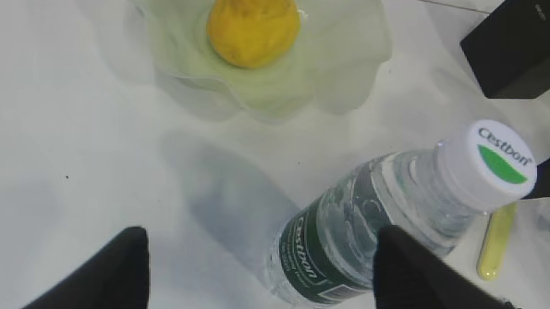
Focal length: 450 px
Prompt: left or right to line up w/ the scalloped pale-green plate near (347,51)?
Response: right

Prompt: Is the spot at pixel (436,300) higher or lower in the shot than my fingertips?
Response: lower

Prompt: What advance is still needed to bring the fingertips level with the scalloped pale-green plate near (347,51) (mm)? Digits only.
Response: 300

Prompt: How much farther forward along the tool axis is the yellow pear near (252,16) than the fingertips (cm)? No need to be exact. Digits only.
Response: 24

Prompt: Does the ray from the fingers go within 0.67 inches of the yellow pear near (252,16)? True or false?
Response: false

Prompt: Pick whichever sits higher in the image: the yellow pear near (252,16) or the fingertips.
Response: the yellow pear near (252,16)

